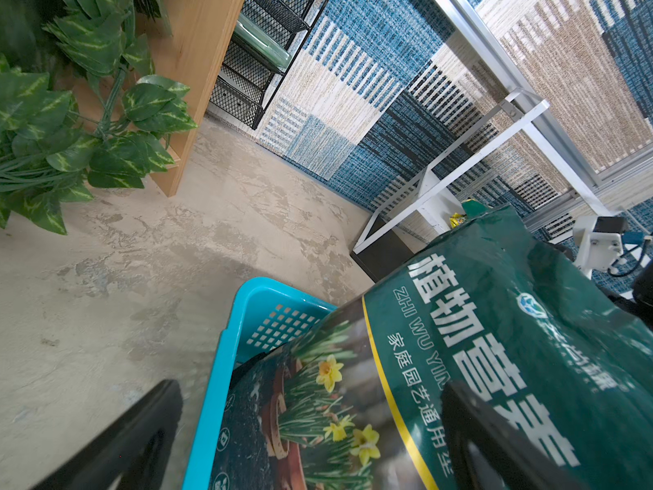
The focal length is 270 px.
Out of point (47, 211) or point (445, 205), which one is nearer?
point (47, 211)

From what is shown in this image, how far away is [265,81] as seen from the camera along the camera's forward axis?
51.5 cm

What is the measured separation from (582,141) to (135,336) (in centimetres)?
94.0

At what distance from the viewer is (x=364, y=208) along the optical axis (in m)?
0.74

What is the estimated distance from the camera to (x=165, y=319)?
302 millimetres

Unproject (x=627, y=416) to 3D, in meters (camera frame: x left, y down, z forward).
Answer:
(-0.133, 0.071, 0.130)

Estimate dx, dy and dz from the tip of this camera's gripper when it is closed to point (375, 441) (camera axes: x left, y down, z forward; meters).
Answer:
(-0.035, 0.070, 0.085)

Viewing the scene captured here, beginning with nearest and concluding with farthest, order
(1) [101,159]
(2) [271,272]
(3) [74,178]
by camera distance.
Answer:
1. (1) [101,159]
2. (3) [74,178]
3. (2) [271,272]

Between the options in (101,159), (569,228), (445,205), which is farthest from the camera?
(569,228)

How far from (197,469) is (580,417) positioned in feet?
0.69

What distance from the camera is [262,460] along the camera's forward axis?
0.678 feet

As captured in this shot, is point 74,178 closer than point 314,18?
Yes

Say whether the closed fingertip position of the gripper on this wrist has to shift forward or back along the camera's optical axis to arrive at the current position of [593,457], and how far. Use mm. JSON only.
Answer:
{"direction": "forward", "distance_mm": 32}

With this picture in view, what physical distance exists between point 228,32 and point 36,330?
11.86 inches

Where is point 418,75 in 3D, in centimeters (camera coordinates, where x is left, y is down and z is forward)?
(-17.6, -30.7, 53.1)

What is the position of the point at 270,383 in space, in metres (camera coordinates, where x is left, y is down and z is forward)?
(0.049, 0.112, 0.240)

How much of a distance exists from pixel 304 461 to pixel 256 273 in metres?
0.26

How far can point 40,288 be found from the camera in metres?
0.25

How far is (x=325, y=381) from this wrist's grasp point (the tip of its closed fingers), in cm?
13.7

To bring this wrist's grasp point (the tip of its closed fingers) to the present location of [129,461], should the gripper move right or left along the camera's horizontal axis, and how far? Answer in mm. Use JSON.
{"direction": "left", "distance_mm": 46}

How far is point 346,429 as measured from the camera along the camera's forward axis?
7.64 inches

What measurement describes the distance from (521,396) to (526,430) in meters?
0.01

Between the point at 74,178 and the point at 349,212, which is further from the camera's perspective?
the point at 349,212

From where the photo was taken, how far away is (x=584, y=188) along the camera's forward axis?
0.38 metres

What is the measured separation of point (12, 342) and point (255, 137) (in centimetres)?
49.4

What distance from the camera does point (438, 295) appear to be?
21.6 centimetres

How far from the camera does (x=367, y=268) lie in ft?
1.93
